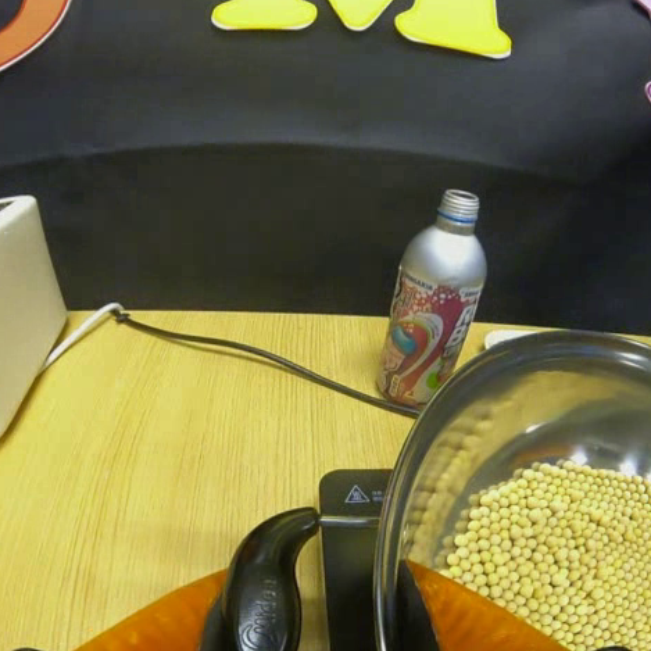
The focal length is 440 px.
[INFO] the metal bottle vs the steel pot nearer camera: The steel pot.
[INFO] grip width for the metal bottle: 0.057 m.
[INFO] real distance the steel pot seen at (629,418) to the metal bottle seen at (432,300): 0.148 m.
